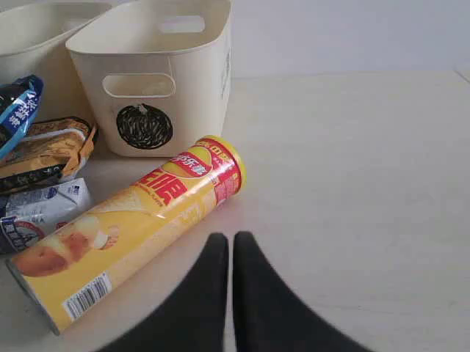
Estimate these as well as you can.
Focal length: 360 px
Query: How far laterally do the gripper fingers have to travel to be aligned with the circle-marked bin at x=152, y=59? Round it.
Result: left 8 cm
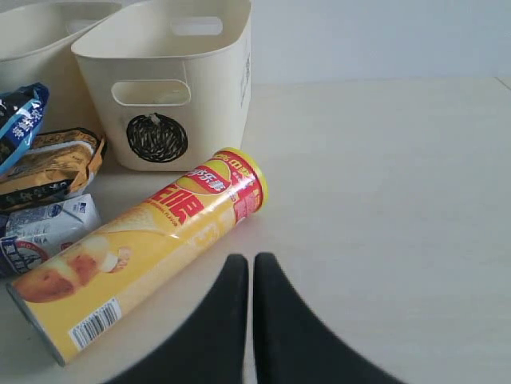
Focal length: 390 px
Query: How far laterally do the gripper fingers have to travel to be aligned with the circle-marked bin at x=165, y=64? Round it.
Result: left 8 cm
